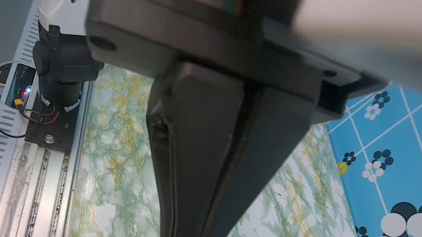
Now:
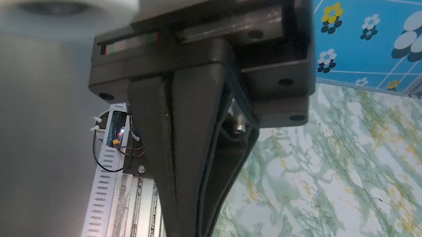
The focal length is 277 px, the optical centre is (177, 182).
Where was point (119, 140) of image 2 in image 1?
[22, 100]
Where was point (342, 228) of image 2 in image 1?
[247, 218]
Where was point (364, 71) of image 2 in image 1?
hidden
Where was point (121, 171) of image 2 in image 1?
[23, 138]
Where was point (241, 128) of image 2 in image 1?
moved
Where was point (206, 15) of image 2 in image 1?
moved
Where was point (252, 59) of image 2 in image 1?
moved
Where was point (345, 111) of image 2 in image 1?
hidden
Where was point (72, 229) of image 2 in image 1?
out of view
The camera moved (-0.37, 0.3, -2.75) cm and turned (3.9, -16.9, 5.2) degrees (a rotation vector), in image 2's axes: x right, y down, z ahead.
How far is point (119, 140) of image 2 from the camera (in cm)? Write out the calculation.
Match in image 1: (22, 100)
Lens distortion: small
With the camera's turn undone = (22, 100) rotated by (-3.9, 16.9, -5.2) degrees = (113, 137)
Shift in x = 113 - 119 = -6 px, too small to triangulate
Depth by eye ≈ 55.6 cm
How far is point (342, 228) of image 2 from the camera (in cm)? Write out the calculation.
Match in image 1: (247, 218)
Lens distortion: small
With the camera's turn undone = (247, 218) rotated by (-3.9, 16.9, -5.2) degrees = (350, 232)
Shift in x = 350 - 342 = 8 px, too small to triangulate
Depth by eye ≈ 53.8 cm
